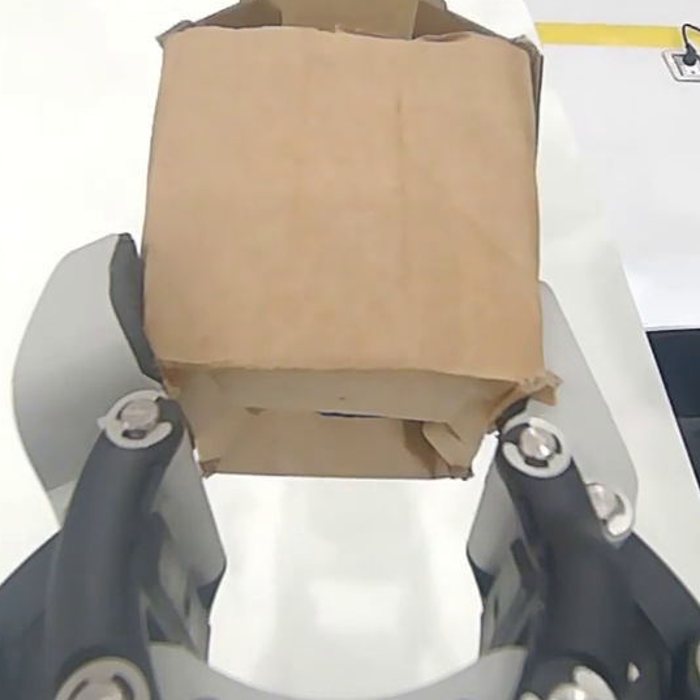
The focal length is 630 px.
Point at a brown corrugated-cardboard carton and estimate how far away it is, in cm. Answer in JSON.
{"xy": [339, 194], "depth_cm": 11.5}
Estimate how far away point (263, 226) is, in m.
0.113
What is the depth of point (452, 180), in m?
0.116
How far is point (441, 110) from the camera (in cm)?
12.0
